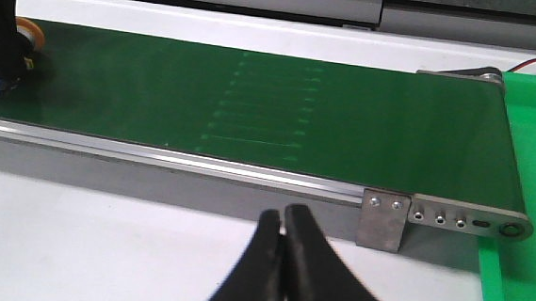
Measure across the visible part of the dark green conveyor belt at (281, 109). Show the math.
Actual span: about 41.1 cm
Opposite edges: (35, 70), (511, 147)
Apparent span = sqrt((511 - 35)^2 + (147 - 70)^2) = 482 px
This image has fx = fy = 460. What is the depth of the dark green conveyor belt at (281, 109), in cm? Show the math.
Depth = focal length * actual span / apparent span = 460 * 41.1 / 482 = 39.2 cm
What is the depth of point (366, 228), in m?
0.36
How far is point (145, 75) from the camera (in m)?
0.42
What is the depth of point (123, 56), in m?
0.45
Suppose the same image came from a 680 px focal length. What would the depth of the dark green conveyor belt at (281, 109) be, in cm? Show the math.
Depth = focal length * actual span / apparent span = 680 * 41.1 / 482 = 58.0 cm
